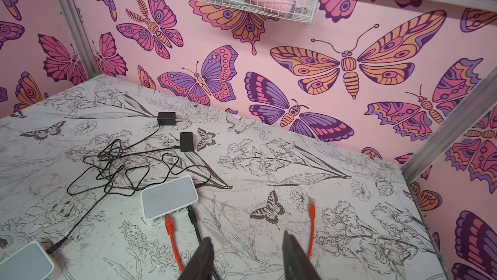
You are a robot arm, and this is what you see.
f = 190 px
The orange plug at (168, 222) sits 31.8 cm from the gripper's fingertips.
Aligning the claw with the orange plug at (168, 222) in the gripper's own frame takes 14.7 cm to the left and 20.6 cm down.
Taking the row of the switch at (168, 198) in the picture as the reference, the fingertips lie below it.
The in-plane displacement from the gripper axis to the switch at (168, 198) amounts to 15.8 cm to the left and 18.6 cm down.
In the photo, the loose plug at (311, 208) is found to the right of the gripper.
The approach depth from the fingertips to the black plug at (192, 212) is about 21.2 cm.
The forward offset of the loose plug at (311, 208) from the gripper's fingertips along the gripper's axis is 25.2 cm.
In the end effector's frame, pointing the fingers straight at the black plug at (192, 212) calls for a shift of 10.7 cm to the left and 20.2 cm down.
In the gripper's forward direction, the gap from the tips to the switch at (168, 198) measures 23.3 cm.
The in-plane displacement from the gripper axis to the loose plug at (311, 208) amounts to 14.8 cm to the right and 23.4 cm down.
